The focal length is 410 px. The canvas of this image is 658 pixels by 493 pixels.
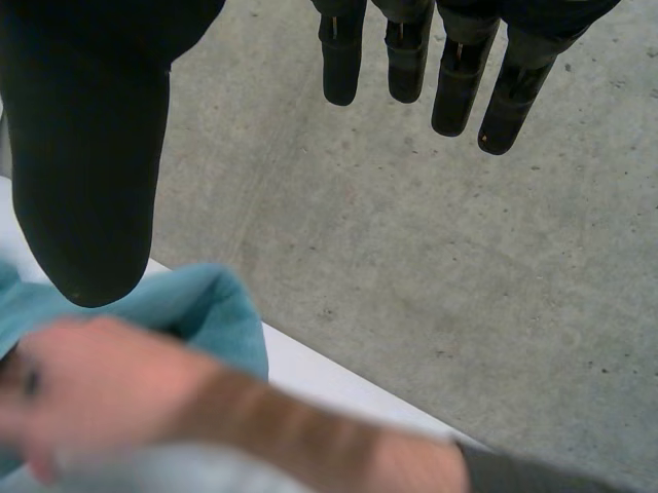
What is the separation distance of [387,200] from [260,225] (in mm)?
232

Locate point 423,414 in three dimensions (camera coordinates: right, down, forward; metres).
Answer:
(0.169, 0.296, 0.697)

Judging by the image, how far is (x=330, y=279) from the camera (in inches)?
28.40

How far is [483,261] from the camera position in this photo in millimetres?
659

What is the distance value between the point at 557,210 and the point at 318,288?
0.410 meters

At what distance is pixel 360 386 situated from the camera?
69.3 cm

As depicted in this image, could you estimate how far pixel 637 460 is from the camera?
25.22 inches

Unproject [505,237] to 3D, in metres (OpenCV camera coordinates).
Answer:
(0.289, -0.009, 0.648)

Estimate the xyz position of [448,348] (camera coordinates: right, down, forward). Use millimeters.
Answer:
(210, 180, 688)

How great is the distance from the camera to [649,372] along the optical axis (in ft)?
2.044

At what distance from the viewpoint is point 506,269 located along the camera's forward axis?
0.653 meters

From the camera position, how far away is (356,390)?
677mm

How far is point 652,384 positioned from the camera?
0.624 metres

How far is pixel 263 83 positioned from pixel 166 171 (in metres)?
0.251

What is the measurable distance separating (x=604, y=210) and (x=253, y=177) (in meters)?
0.572

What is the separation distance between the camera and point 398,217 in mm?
683

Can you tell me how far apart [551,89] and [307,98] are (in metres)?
0.383

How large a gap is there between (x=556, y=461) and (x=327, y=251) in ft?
1.708
